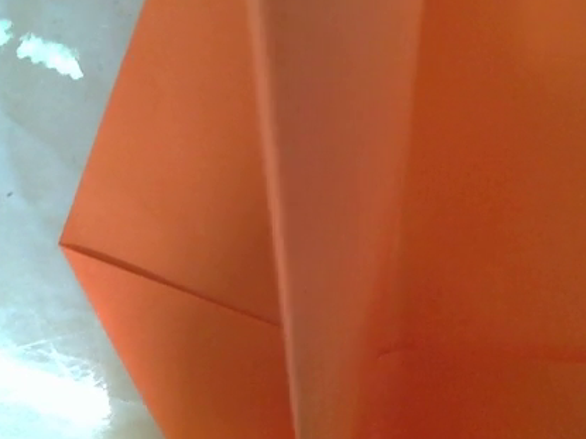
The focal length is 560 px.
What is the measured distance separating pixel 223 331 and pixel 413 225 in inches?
1.34

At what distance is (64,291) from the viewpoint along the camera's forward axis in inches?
3.37

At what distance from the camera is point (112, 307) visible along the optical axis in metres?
0.09

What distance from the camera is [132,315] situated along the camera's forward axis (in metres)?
0.09

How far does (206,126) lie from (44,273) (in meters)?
0.03

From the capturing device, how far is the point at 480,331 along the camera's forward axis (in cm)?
8.9

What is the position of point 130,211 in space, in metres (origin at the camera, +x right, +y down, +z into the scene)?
(-0.024, -0.001, 0.082)

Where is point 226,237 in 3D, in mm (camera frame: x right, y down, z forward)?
(-10, 3, 84)

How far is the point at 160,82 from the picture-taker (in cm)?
7.8

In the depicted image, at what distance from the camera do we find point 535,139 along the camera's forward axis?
0.271 feet

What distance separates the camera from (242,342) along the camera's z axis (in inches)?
3.47

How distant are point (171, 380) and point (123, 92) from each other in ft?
0.15

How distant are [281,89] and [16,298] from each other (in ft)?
0.17

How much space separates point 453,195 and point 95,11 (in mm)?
57

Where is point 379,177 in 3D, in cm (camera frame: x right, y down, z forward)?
(1.2, -0.6, 8.1)

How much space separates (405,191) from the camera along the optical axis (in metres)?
0.08

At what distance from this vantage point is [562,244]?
86 millimetres

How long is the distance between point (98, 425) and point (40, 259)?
0.102 feet
